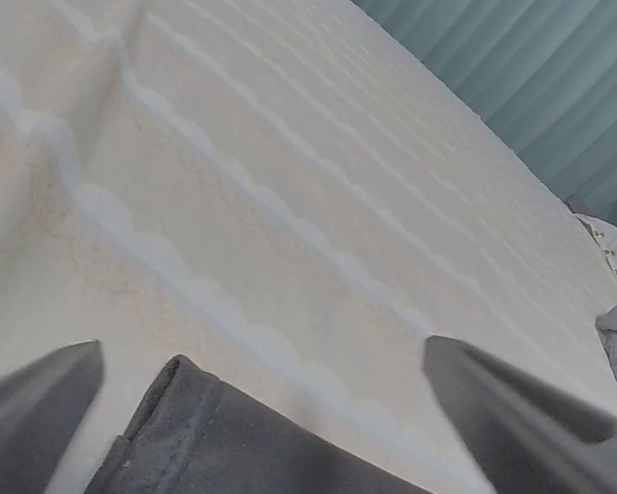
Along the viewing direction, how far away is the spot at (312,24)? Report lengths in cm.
around 50.5 centimetres
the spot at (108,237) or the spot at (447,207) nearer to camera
the spot at (108,237)
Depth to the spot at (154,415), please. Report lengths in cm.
around 10.7 centimetres
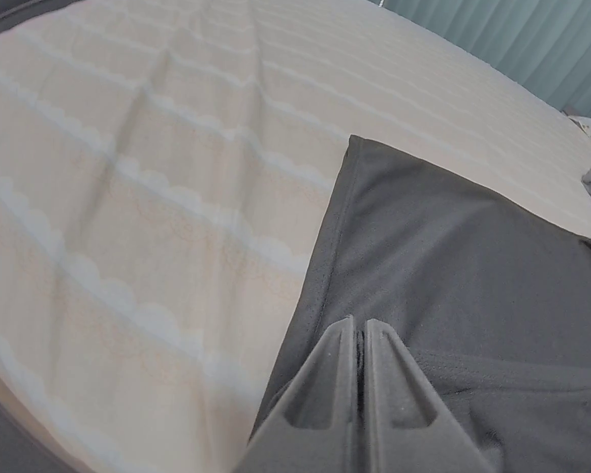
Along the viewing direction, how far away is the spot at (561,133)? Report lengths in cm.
around 55.1 centimetres
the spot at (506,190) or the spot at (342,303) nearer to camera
the spot at (342,303)
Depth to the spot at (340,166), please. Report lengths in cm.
around 23.2 centimetres
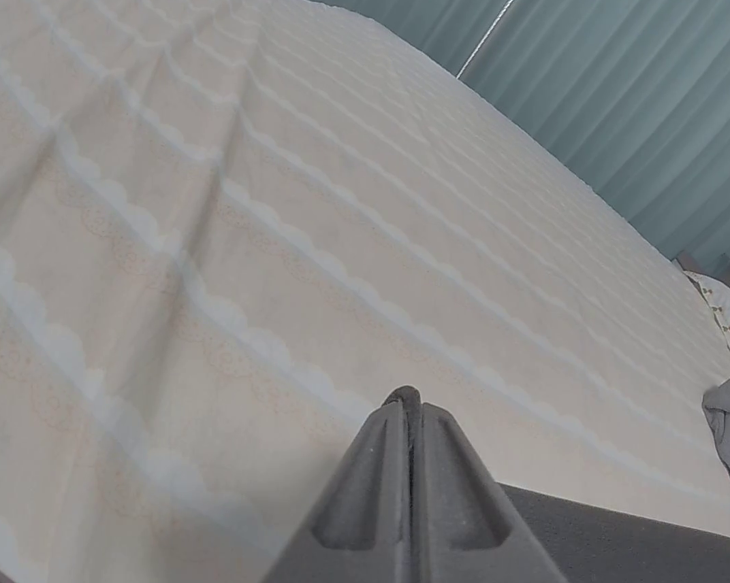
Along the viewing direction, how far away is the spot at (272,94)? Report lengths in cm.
around 34.3 centimetres
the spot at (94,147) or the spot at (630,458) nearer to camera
the spot at (94,147)
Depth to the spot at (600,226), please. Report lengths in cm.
around 71.8 centimetres
